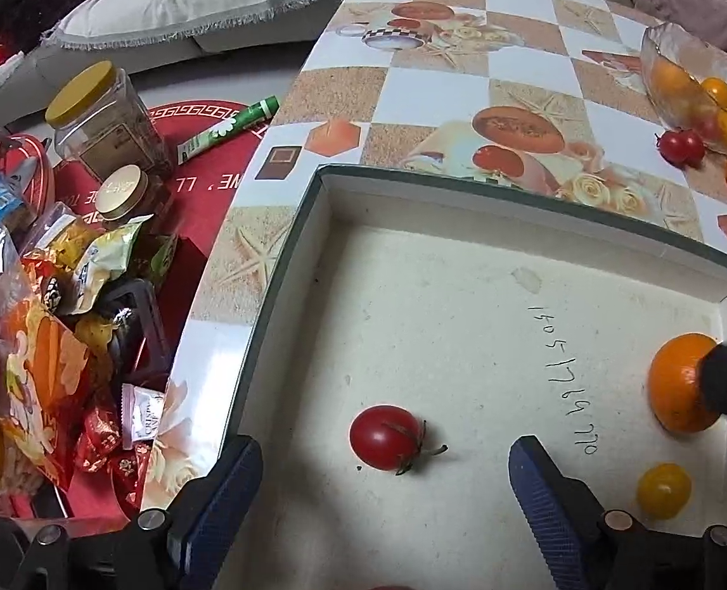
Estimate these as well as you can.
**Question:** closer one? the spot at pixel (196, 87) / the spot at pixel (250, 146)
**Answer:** The spot at pixel (250, 146).

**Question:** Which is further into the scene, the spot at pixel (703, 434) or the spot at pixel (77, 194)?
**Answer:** The spot at pixel (77, 194).

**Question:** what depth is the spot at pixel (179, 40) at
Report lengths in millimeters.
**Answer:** Approximately 947mm.

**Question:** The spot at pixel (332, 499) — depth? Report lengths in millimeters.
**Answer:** Approximately 126mm.

